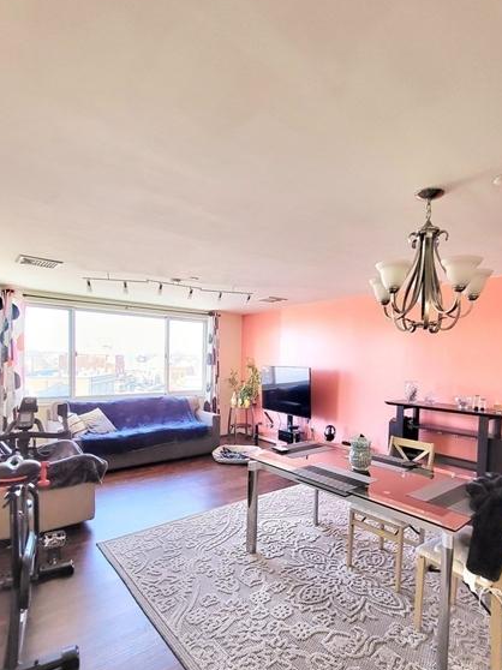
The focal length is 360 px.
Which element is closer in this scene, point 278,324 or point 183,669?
point 183,669

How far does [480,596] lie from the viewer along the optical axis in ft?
5.57

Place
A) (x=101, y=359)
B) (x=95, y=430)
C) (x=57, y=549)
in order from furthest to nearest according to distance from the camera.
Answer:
(x=101, y=359), (x=95, y=430), (x=57, y=549)

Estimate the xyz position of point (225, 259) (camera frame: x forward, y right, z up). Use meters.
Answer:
(3.41, -0.21, 0.66)

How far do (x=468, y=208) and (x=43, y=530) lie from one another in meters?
3.97

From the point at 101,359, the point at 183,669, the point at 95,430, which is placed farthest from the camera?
the point at 101,359

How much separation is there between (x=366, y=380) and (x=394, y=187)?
3213 mm

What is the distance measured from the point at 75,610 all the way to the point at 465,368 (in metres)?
3.88

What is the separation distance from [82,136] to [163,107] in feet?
1.42

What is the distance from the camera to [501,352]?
335cm

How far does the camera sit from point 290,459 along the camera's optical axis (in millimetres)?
2654

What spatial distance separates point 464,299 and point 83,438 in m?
4.93

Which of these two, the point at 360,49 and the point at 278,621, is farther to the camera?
the point at 278,621

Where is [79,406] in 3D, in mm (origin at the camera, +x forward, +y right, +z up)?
(5399, -2420, -1065)

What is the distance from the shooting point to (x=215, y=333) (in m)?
6.75

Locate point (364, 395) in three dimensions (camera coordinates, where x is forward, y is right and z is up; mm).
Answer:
(4651, 1543, -833)

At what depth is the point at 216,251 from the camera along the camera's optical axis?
315 centimetres

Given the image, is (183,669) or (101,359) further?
(101,359)

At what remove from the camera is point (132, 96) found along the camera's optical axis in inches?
54.3

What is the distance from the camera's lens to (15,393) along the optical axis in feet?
17.0

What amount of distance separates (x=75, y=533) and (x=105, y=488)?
106 centimetres

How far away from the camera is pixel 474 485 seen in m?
1.56

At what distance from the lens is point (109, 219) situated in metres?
2.55
